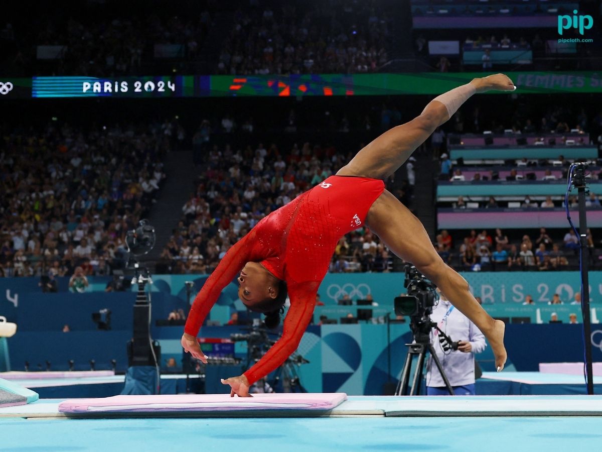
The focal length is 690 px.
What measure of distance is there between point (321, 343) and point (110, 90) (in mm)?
12138

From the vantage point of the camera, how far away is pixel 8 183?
18.2 meters

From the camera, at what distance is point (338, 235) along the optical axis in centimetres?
334

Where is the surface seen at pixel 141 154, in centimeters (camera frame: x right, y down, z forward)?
(-455, -204, 1984)

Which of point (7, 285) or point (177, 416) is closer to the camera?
point (177, 416)

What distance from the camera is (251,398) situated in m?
3.29

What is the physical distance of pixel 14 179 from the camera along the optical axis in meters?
18.4

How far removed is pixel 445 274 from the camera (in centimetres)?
347

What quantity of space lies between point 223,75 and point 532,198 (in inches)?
343

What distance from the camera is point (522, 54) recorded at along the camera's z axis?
18.8m

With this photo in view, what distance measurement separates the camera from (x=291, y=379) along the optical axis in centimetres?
820

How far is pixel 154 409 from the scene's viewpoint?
3279 millimetres

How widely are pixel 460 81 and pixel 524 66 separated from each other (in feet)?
5.95

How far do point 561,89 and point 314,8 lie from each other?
25.9 ft

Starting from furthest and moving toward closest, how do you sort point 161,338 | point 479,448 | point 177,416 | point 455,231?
point 455,231, point 161,338, point 177,416, point 479,448

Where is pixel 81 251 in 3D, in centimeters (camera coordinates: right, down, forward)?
(-472, 54, 1491)

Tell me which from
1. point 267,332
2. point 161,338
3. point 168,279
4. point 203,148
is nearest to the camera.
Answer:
point 267,332

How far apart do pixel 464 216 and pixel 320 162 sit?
423 centimetres

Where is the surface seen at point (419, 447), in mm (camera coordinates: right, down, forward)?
(396, 743, 2330)

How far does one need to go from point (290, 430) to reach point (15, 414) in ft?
4.90

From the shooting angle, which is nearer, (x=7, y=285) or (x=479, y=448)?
(x=479, y=448)

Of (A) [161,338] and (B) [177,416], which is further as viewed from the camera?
(A) [161,338]

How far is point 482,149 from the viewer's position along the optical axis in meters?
17.5
